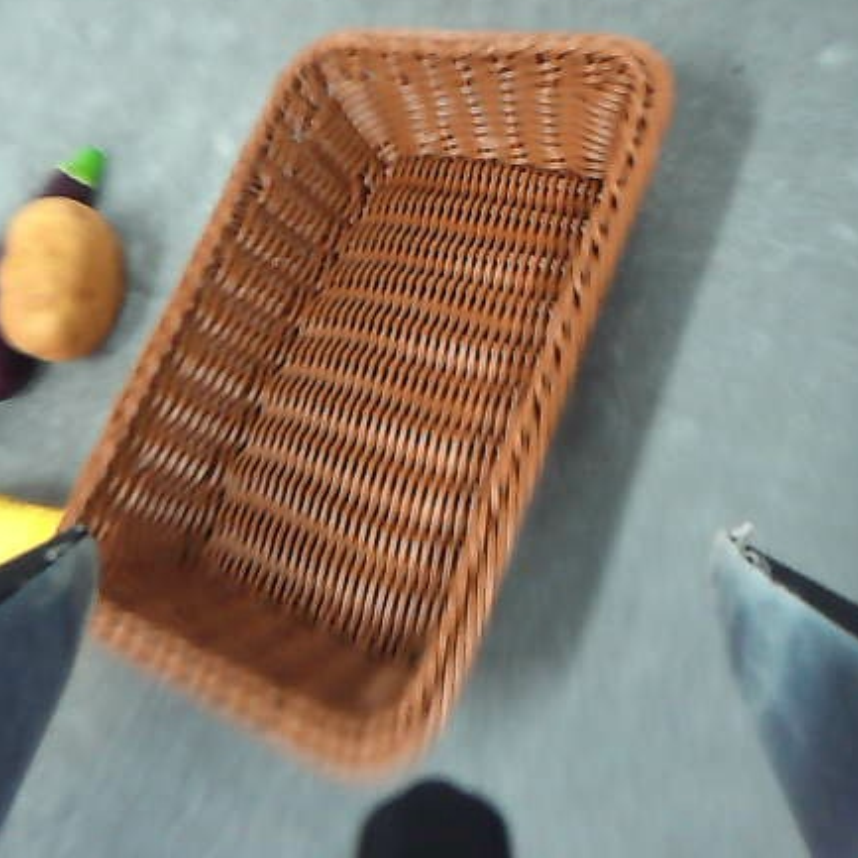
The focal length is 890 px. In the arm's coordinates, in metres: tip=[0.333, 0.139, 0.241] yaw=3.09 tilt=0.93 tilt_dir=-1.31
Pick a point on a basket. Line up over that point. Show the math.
Basket: pixel (371, 363)
Spot straight below the gripper: (657, 736)
Offset right in the image ≈ -0.106 m
Offset up in the image ≈ 0.158 m
Image right, in the arm's axes = (cos(yaw), sin(yaw)) = (cos(3.09), sin(3.09)) = (-0.999, 0.052)
Image up, in the arm's axes = (-sin(yaw), cos(yaw)) = (-0.052, -0.999)
Move = offset right · image right + offset up · image up = -0.106 · (-0.999, 0.052) + 0.158 · (-0.052, -0.999) = (0.098, -0.163) m
Goal = tip + move = (0.333, 0.139) + (0.098, -0.163) = (0.431, -0.024) m
Length of the move = √(0.098² + (-0.163)²) = 0.190 m
Lined up to begin with (within 0.02 m)? 0.190 ≥ 0.02, so no
